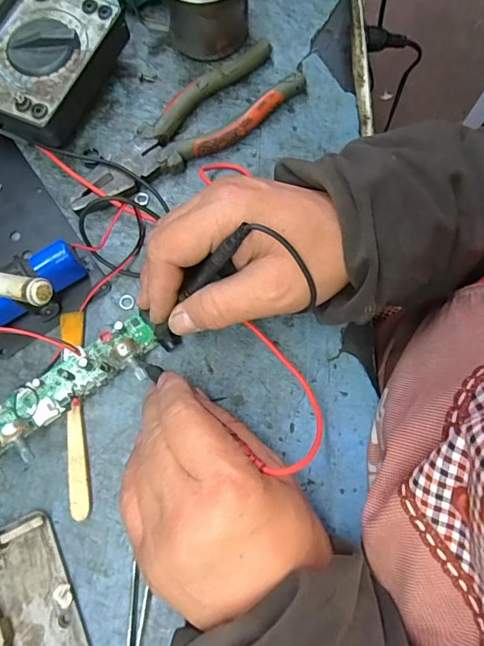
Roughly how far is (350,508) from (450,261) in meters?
0.16

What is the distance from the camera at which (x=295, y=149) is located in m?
0.34

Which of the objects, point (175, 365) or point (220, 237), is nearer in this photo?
point (220, 237)

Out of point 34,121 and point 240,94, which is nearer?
point 34,121

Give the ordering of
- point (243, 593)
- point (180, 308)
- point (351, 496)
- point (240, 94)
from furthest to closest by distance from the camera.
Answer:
1. point (240, 94)
2. point (351, 496)
3. point (180, 308)
4. point (243, 593)

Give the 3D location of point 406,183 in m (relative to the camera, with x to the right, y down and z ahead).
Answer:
(0.089, -0.077, 0.250)

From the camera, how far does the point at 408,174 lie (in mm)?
254

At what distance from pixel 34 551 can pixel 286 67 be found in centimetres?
37.8

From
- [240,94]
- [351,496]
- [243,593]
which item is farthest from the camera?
[240,94]

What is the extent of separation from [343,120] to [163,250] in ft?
0.65

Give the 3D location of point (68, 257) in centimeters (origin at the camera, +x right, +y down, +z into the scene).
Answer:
(-10.7, -4.2, 28.8)

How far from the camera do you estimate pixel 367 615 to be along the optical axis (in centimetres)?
22.7

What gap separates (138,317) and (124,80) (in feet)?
0.64

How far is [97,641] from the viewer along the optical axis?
0.28m

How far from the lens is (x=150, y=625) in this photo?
282 mm

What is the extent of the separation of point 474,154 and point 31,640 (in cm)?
37.6

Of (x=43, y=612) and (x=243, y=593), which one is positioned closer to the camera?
(x=243, y=593)

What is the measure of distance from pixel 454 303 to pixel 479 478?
5.31 inches

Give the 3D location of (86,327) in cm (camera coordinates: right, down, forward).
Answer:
(-10.4, 0.1, 31.5)

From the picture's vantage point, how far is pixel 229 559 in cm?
21.5

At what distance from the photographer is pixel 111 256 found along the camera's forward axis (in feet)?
1.07

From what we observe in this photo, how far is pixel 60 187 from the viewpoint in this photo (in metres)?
0.34

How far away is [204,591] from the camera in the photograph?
221 millimetres
